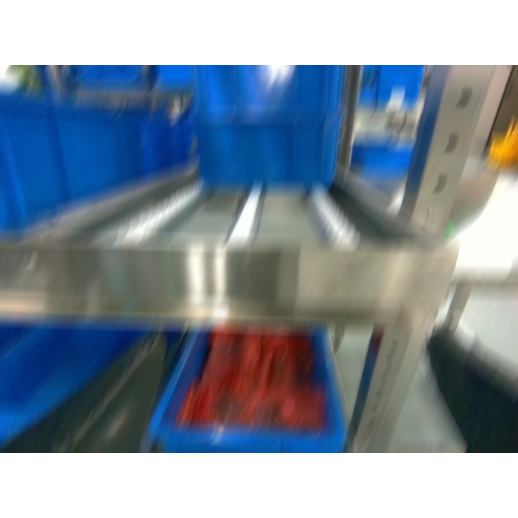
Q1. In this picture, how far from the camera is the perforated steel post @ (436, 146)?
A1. 39.2 centimetres.

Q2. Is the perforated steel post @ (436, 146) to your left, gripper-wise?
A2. Nope.

